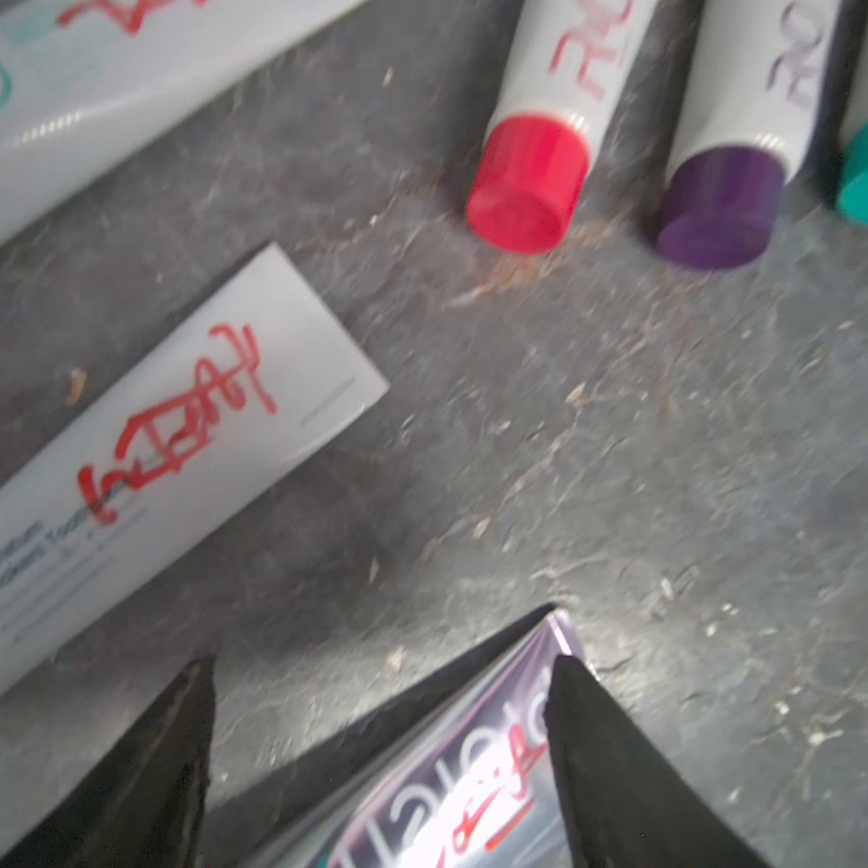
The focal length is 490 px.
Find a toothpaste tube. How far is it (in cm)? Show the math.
Location: (576, 43)
Edge pixels: (500, 95), (605, 133)
Size in pixels = sqrt((605 - 500)^2 + (133 - 95)^2) = 112 px
Physical size: about 2.8 cm
Depth = focal length * physical size / size in pixels = 490 * 2.8 / 112 = 12.2 cm
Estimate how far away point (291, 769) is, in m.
0.133
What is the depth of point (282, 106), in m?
0.137
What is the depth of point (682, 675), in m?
0.146
